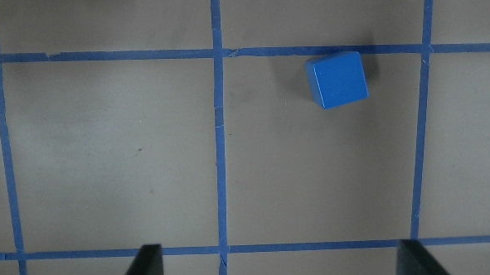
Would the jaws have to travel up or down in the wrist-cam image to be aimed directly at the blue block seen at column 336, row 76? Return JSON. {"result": "up"}
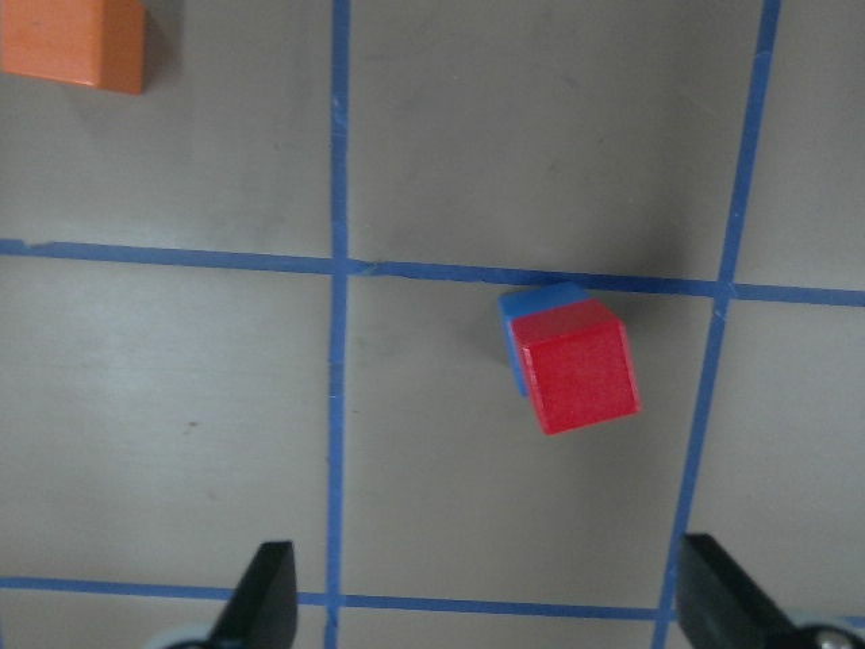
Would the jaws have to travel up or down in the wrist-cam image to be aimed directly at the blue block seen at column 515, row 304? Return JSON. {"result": "up"}
